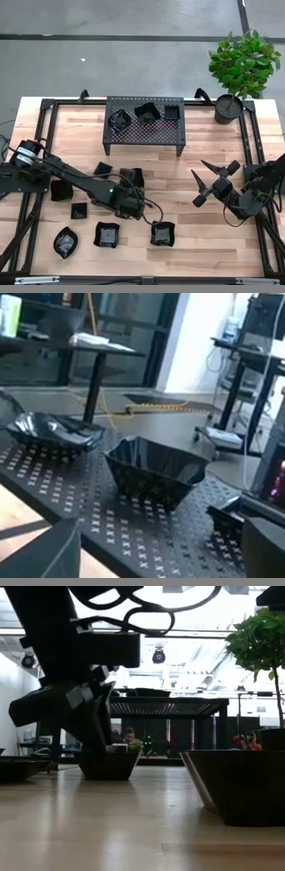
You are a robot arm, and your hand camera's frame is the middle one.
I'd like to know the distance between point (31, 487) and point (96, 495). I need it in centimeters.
Approximately 5.5cm.
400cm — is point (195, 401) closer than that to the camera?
no
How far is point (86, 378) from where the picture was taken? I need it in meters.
That's 4.684m.
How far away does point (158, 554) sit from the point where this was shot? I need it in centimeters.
Point (158, 554) sits about 30.4cm away.
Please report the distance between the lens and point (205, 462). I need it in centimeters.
Its depth is about 41.7cm.
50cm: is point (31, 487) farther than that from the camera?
no
